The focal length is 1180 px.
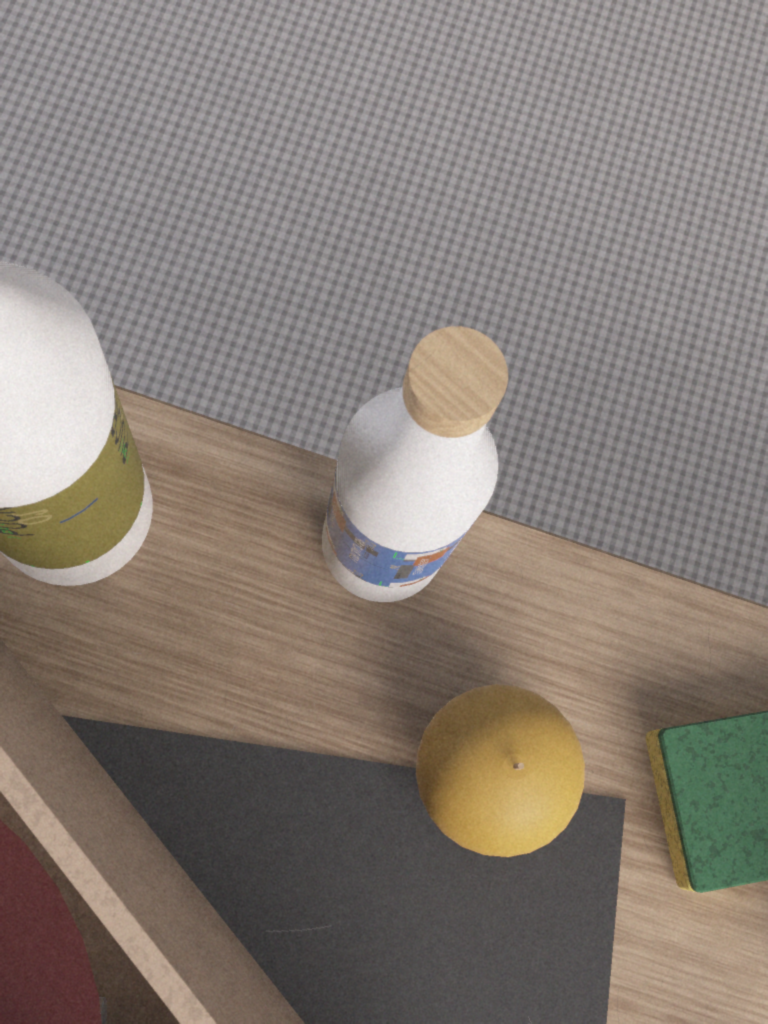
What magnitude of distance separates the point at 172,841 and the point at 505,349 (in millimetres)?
857

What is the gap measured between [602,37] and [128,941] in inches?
51.96

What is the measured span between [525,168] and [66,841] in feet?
3.810

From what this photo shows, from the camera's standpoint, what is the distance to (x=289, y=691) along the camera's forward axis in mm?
554

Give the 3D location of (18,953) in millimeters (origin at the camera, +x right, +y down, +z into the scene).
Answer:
(-123, 148, 396)

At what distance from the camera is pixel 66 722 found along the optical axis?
0.537m

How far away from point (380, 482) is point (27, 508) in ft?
0.410

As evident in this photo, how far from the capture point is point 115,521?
494 millimetres

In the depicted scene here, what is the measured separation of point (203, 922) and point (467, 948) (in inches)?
5.50

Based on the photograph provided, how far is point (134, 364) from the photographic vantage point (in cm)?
124.5

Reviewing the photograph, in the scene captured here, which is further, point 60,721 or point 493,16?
point 493,16

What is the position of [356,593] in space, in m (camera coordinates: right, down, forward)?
(-0.013, 0.039, 0.564)

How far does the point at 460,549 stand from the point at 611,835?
15.2 cm

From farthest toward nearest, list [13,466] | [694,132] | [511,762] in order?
[694,132]
[511,762]
[13,466]

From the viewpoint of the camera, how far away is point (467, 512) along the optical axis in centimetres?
43.1

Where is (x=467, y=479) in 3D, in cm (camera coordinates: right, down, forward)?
(2.9, -1.1, 41.3)

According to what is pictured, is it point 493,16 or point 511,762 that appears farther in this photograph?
point 493,16

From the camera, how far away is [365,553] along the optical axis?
1.580 ft

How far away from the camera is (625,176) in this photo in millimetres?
1357

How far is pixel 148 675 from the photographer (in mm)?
549

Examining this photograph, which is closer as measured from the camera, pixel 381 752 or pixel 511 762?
pixel 511 762

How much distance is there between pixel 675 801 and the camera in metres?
0.535

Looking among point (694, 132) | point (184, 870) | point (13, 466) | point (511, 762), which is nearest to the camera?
point (13, 466)
